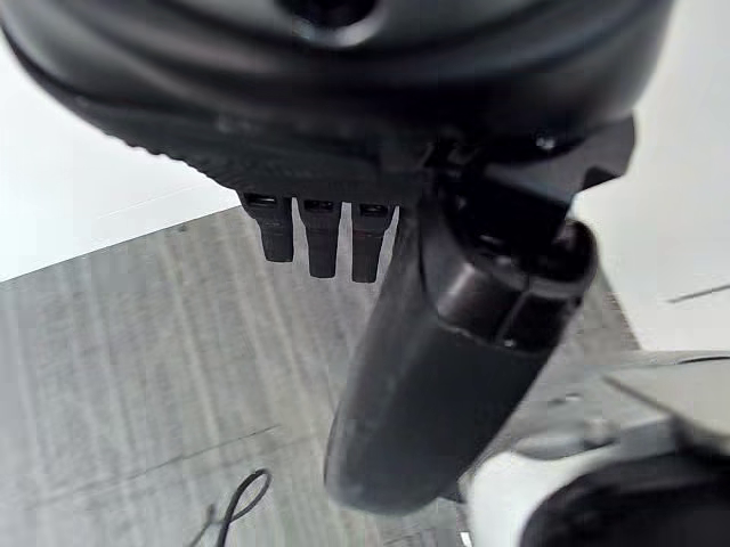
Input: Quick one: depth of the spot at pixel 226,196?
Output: I'd say 63.4 cm.
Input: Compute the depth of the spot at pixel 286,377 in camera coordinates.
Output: That's 59.3 cm.
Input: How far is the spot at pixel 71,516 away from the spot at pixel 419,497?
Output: Around 75.5 cm, point to point.
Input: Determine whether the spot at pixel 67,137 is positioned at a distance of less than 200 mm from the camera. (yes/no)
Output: No
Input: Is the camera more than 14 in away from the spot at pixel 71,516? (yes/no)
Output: Yes
